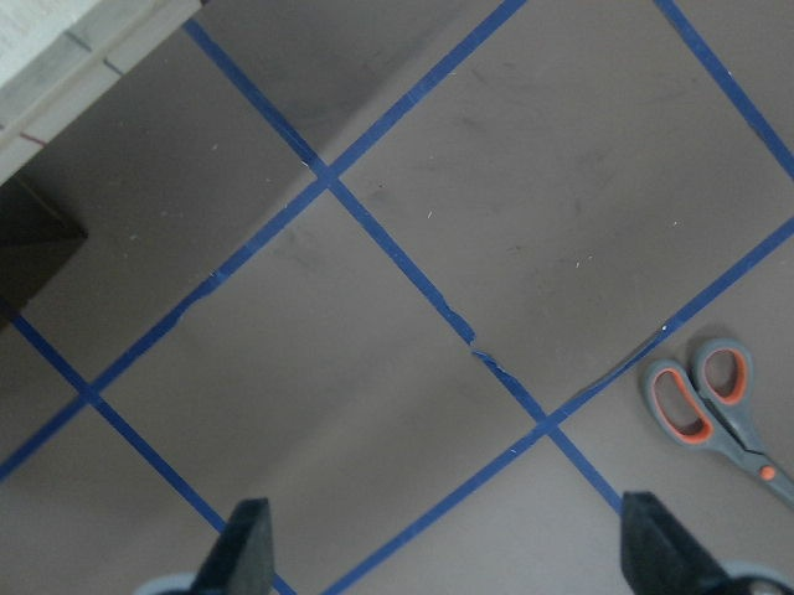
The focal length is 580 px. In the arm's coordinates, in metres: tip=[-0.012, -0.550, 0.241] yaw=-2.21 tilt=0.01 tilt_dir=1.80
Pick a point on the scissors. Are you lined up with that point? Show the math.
Scissors: at (723, 428)
Going straight down, the gripper lands at: (420, 342)
Error right in the image: about 0.214 m
Error up in the image: about -0.065 m
Image right, in the arm's axes = (cos(yaw), sin(yaw)) = (cos(-2.21), sin(-2.21)) = (-0.597, -0.803)
Image up, in the arm's axes = (-sin(yaw), cos(yaw)) = (0.803, -0.597)
Move = error right * image right + error up * image up = 0.214 * (-0.597, -0.803) + (-0.065) * (0.803, -0.597) = (-0.180, -0.133) m
Goal = tip + move = (-0.012, -0.550) + (-0.180, -0.133) = (-0.192, -0.683) m
Distance to move = sqrt((-0.180)^2 + (-0.133)^2) = 0.224 m
Lined up (within 0.02 m)? 0.224 >= 0.02, so no
